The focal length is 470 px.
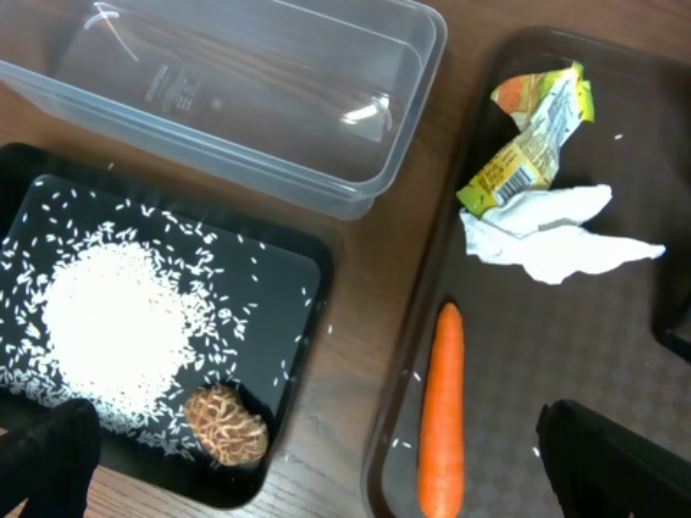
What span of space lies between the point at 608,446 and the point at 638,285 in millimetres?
327

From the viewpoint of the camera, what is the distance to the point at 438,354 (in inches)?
13.02

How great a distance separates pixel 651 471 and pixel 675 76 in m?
0.43

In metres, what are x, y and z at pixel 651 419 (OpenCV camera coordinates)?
(0.215, 0.113, 0.336)

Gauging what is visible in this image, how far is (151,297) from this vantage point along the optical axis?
0.35 m

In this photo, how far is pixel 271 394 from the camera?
1.095 ft

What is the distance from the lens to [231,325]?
0.34m

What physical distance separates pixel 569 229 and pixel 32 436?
330 mm

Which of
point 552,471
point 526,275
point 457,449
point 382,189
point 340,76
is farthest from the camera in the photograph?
point 340,76

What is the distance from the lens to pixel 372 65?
35.5 centimetres

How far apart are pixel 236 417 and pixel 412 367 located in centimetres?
12.8

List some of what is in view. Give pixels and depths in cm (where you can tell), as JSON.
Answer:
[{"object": "orange carrot", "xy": [444, 410], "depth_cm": 31.7}, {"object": "clear plastic box", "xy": [190, 87]}, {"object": "crumpled white tissue", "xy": [550, 236], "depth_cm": 32.8}, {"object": "yellow-green wrapper", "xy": [533, 130], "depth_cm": 33.1}]

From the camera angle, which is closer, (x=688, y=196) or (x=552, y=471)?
(x=552, y=471)

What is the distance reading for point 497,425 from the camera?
1.095 ft

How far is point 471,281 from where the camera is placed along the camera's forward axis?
35.4cm

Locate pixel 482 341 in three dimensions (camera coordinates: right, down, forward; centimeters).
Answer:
(10.0, 6.0, 34.5)

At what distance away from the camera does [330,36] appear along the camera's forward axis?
34.3 centimetres

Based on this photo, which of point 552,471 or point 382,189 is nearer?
point 552,471
